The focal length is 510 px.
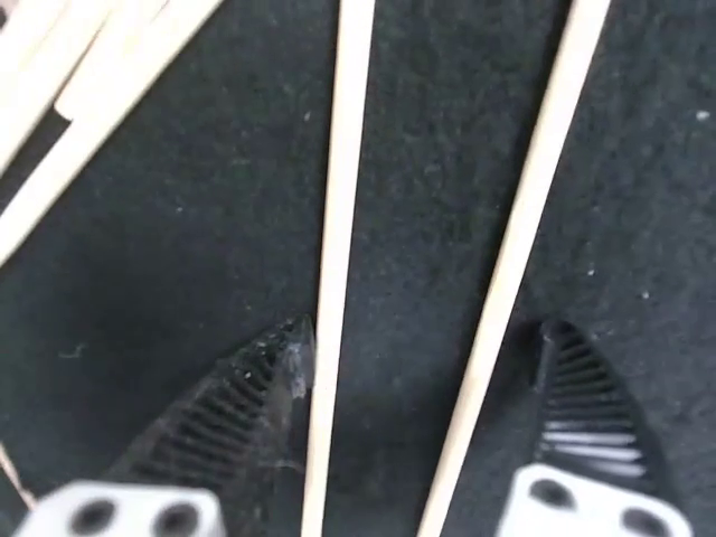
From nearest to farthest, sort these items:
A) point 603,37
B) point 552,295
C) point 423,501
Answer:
point 603,37
point 552,295
point 423,501

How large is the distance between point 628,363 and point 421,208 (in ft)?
0.22

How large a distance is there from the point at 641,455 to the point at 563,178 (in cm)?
5.5

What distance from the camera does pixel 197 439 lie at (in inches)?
3.56

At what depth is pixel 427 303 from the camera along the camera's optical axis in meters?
0.12

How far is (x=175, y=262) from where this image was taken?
0.393 feet

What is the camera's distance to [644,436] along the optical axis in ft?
0.28

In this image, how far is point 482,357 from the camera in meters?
0.13

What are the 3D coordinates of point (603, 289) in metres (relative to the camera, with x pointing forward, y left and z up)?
(0.119, -0.059, -0.006)

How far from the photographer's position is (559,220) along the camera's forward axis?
11.2 centimetres

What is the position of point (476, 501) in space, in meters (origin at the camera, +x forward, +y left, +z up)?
(0.148, -0.036, -0.070)

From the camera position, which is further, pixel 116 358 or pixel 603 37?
pixel 116 358

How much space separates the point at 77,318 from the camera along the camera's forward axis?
0.415ft

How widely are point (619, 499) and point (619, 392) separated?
23 millimetres

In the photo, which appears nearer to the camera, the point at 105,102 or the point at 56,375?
the point at 105,102

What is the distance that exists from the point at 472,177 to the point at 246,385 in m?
0.06

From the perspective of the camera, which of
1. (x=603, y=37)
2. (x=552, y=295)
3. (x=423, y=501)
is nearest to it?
(x=603, y=37)

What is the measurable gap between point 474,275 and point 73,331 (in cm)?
10.0

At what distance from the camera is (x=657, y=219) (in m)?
0.11

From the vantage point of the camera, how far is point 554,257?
0.379ft

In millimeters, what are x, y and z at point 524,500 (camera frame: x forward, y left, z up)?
(76, -26, -36)

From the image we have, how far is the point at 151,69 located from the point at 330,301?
63 millimetres

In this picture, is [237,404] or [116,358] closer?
[237,404]
